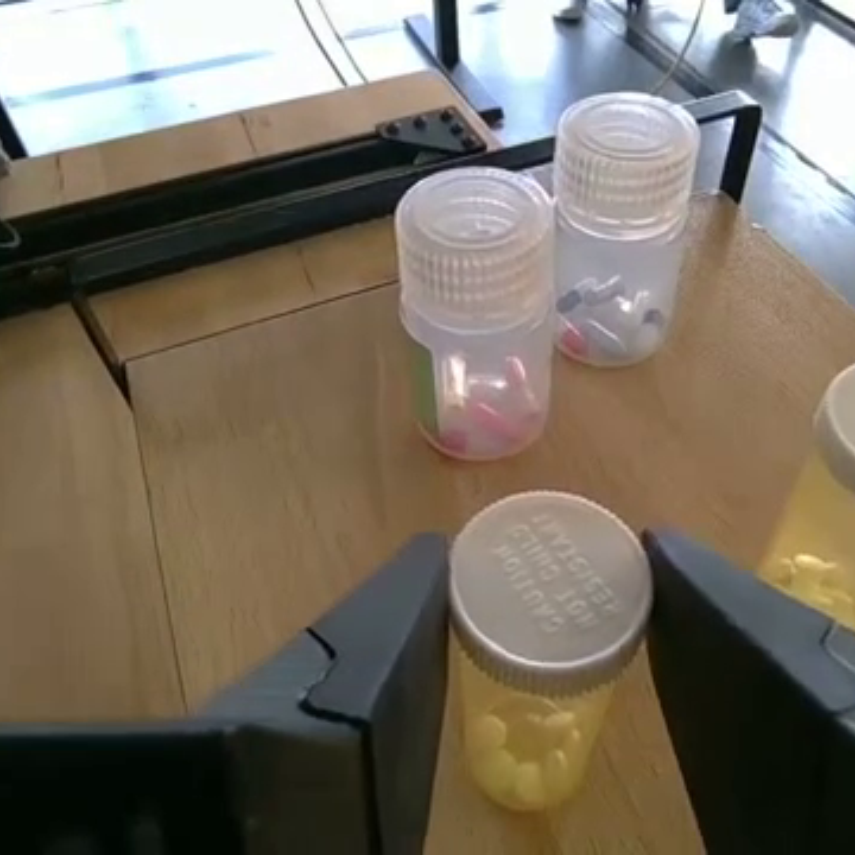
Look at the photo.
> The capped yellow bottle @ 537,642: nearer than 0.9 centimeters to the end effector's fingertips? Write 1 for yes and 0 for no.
0
